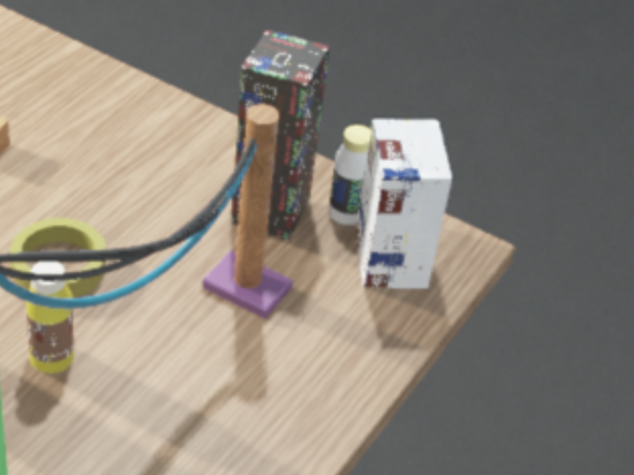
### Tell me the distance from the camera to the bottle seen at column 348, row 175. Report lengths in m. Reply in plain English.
The depth at the bottle seen at column 348, row 175 is 1.41m.

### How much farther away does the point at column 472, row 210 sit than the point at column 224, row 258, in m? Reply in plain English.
Taking the point at column 224, row 258 as the reference, the point at column 472, row 210 is farther away by 1.57m.

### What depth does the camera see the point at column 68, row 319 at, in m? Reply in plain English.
From where the picture was taken, the point at column 68, row 319 is about 1.23m away.

